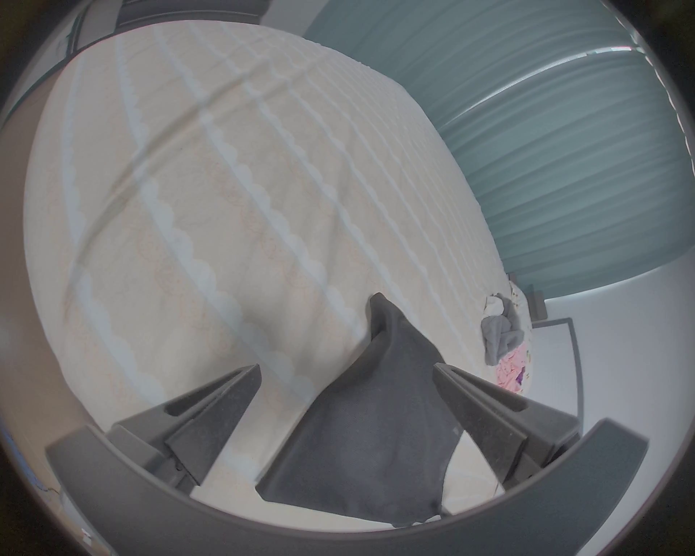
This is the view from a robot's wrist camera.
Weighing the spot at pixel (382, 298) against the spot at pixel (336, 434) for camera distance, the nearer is the spot at pixel (336, 434).
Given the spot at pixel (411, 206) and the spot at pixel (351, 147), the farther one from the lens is the spot at pixel (411, 206).
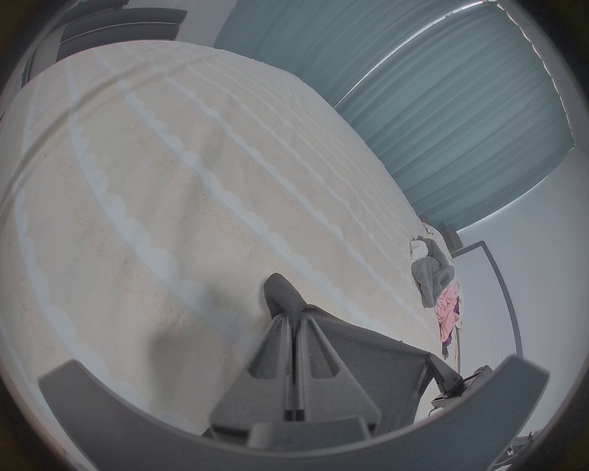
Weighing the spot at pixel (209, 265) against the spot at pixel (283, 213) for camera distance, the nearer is the spot at pixel (209, 265).
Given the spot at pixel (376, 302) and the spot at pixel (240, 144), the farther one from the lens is the spot at pixel (376, 302).
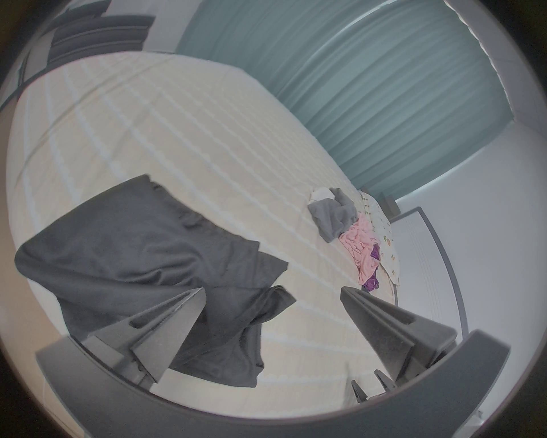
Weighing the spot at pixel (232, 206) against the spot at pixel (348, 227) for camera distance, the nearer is the spot at pixel (232, 206).
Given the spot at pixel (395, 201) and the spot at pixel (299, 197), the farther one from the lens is the spot at pixel (395, 201).
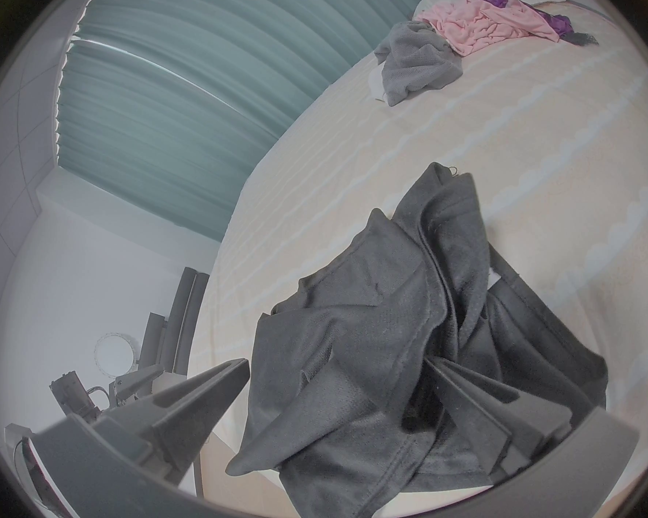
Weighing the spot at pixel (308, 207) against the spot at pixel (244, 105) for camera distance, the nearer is the spot at pixel (308, 207).
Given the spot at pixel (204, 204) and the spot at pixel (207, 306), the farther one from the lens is the spot at pixel (204, 204).
